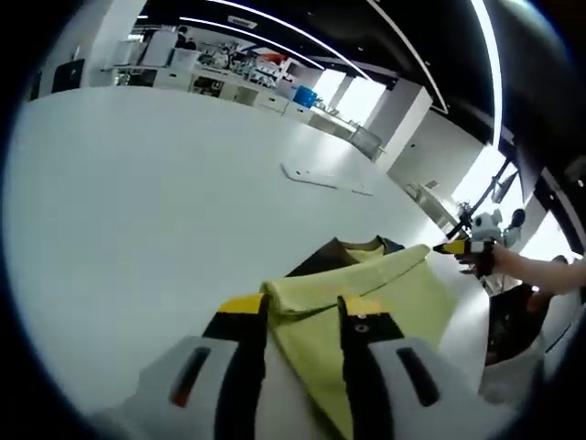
Can you tell how far the point at (206, 136) is from the camera? In millimetres, please.

Maybe 340 mm.

Can you tell me whether the point at (342, 191) or the point at (356, 95) is closer to the camera?

The point at (342, 191) is in front.

Check which of the point at (183, 330) and the point at (341, 128) is farther from the camera.

The point at (341, 128), I'd say.

Measure the point at (340, 355) to the point at (341, 128), straight line. In millimetres, please.

3333 mm or so.

Depth check: is the point at (340, 355) in front of the point at (426, 93) from the camera's point of view?

Yes

What's the spatial distance between the point at (206, 136) and the point at (342, 191)? In millimetres, please.

The distance is about 324 mm.

